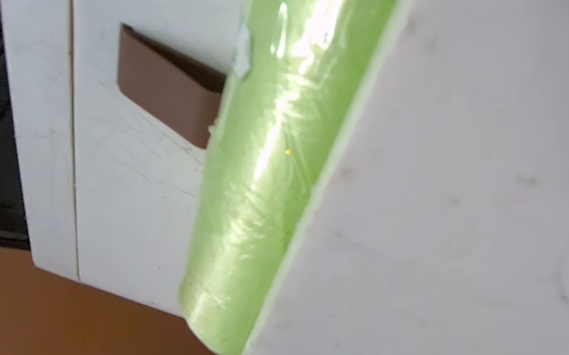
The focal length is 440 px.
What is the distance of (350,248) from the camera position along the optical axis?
0.063 m

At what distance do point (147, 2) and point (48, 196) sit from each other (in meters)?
0.103

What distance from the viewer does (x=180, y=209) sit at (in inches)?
7.01

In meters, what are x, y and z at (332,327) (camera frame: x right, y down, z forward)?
(0.008, 0.024, 0.074)

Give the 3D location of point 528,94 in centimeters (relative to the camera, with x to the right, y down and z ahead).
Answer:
(2.6, -0.8, 4.3)

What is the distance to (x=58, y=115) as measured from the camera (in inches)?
6.56

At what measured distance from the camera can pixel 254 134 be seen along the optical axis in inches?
3.74

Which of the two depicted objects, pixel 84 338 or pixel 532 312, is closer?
pixel 532 312

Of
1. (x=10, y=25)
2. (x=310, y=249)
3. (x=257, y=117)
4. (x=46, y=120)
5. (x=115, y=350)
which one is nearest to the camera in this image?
(x=310, y=249)

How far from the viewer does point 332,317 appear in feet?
0.240

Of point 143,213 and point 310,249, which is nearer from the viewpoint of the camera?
point 310,249

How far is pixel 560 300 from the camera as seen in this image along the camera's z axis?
0.185ft

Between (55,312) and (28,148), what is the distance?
1.286 ft

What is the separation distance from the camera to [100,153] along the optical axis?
0.172 m

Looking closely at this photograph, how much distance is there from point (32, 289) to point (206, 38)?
48.3cm

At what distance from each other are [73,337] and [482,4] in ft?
1.818

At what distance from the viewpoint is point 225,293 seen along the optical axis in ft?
0.388

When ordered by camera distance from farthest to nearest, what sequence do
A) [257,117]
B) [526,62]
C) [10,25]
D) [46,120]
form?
[46,120], [10,25], [257,117], [526,62]

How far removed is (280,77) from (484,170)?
0.154ft

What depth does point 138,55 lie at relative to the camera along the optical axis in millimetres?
133

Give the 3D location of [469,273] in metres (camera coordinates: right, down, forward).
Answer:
(0.027, 0.013, 0.059)

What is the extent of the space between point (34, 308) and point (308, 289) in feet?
1.721

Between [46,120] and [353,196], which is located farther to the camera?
[46,120]
